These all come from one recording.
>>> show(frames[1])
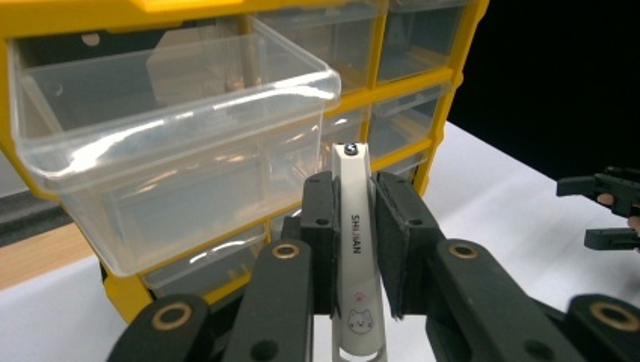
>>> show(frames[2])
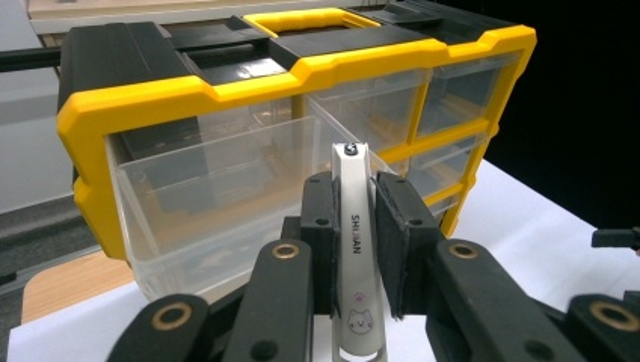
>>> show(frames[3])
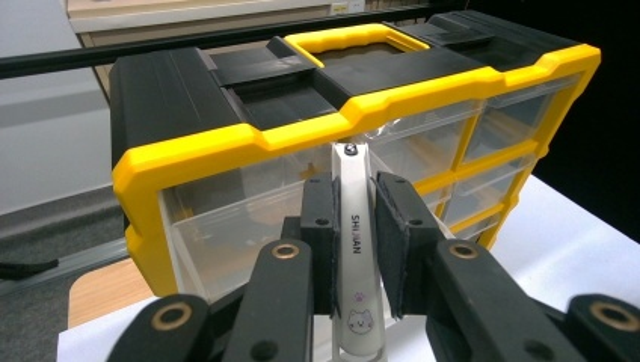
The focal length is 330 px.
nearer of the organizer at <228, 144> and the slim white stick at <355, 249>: the slim white stick
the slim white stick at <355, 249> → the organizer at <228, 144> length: 0.103 metres
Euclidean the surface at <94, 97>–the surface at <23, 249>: 0.664 metres
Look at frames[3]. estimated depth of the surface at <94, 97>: 1.190 metres
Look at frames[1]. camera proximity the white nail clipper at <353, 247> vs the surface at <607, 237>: the white nail clipper at <353, 247>
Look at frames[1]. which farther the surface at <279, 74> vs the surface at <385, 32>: the surface at <385, 32>
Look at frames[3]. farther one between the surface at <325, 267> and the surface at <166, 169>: the surface at <166, 169>
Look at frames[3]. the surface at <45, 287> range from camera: 1.163 metres
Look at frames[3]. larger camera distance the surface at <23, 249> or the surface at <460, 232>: the surface at <23, 249>
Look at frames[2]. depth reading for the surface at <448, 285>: 0.063 metres
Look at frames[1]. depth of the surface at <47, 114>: 0.144 metres
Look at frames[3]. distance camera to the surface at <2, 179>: 1.216 metres
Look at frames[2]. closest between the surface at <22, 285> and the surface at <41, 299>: the surface at <41, 299>
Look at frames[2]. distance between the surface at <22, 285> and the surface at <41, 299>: 0.975 metres
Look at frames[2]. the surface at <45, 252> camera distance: 1.230 metres
